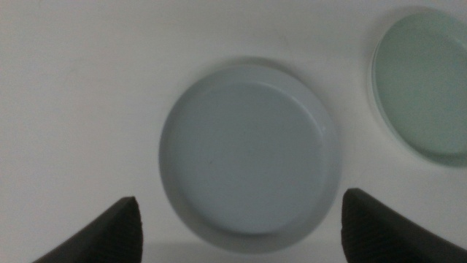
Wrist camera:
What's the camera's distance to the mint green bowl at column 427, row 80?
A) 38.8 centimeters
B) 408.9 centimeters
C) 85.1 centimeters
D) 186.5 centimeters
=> A)
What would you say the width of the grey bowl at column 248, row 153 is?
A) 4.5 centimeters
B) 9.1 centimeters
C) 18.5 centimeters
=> C)
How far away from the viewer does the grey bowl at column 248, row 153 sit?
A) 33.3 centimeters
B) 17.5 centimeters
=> A)
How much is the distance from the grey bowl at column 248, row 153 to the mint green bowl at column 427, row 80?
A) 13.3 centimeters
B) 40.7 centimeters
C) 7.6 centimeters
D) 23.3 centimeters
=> D)
